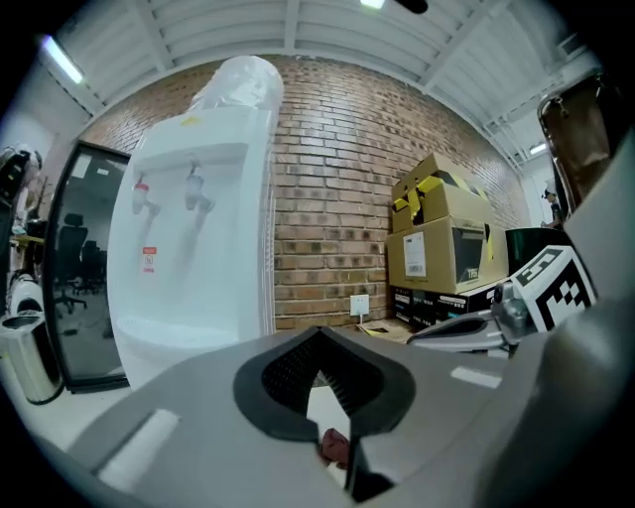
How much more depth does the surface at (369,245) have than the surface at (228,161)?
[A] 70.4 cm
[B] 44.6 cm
[B] 44.6 cm
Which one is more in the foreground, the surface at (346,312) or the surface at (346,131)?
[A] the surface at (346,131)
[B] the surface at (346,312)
[B] the surface at (346,312)
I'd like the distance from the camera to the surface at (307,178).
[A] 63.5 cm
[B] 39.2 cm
[A] 63.5 cm
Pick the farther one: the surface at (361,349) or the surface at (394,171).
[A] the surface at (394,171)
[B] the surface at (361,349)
[A] the surface at (394,171)
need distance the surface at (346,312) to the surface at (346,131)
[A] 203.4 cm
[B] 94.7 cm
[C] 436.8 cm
[B] 94.7 cm
